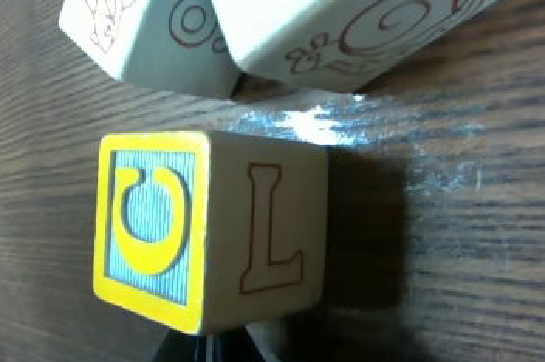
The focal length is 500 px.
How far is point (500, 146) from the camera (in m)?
0.071
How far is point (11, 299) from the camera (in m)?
0.186
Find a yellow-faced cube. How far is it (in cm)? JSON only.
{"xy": [211, 197], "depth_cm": 7.0}
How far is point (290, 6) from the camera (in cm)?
6.2
